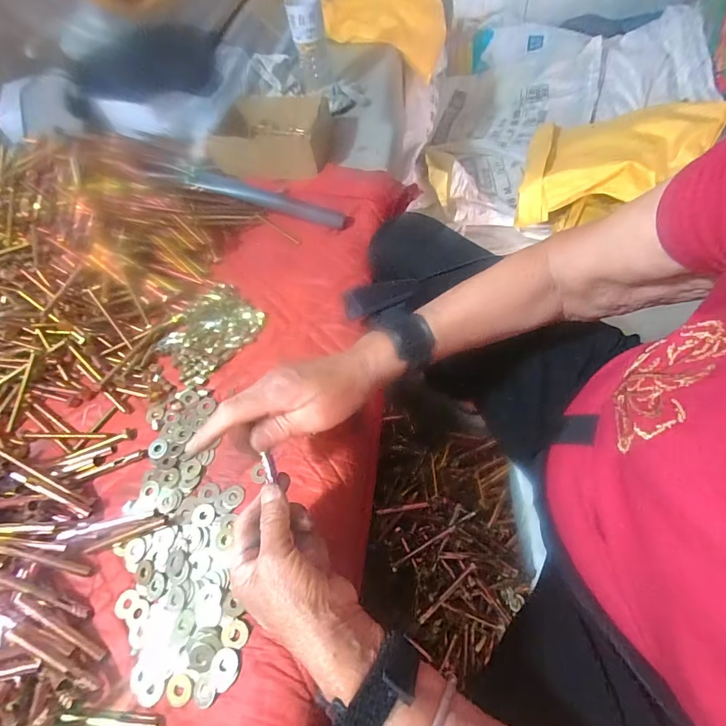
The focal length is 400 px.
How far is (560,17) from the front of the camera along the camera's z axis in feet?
4.596

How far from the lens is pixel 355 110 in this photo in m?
0.785

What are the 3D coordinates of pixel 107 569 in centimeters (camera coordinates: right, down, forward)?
(-24.5, 19.8, 38.0)

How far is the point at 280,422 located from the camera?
12.27 inches

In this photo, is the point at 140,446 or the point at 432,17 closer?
the point at 140,446

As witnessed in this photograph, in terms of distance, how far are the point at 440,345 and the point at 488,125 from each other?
1467mm

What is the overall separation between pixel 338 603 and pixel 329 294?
0.357 metres

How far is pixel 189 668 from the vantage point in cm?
32.1

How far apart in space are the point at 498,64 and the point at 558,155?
65.0cm

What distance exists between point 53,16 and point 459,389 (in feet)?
4.907

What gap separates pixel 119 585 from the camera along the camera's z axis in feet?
1.215

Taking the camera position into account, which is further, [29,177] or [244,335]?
[29,177]

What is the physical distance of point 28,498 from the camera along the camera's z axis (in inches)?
15.85

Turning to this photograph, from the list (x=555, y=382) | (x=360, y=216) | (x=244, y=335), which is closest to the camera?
(x=244, y=335)

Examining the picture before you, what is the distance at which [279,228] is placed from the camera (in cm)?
60.9

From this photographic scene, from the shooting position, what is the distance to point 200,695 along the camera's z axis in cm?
31.0

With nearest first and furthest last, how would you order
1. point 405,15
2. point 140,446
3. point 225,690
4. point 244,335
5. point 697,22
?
point 225,690 < point 140,446 < point 244,335 < point 405,15 < point 697,22

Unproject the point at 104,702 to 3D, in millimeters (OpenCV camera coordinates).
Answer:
(-206, 270, 316)

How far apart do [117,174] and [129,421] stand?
13.84 inches

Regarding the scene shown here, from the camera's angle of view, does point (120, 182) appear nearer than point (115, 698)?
No

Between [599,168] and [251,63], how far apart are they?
0.811 meters

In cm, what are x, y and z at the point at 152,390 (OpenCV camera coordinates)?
(-25.1, 3.3, 47.3)

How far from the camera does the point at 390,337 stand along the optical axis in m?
0.341
